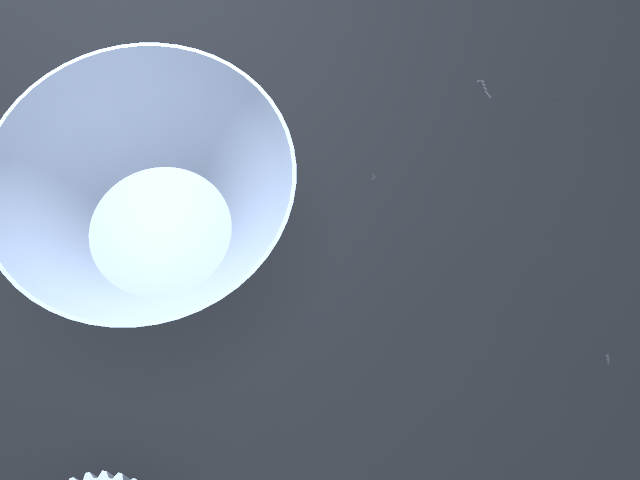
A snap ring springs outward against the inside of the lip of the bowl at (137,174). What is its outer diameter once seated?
0.123 metres
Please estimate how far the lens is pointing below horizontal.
67°
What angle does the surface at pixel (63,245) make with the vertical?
32°
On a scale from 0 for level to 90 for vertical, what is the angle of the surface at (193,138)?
59°
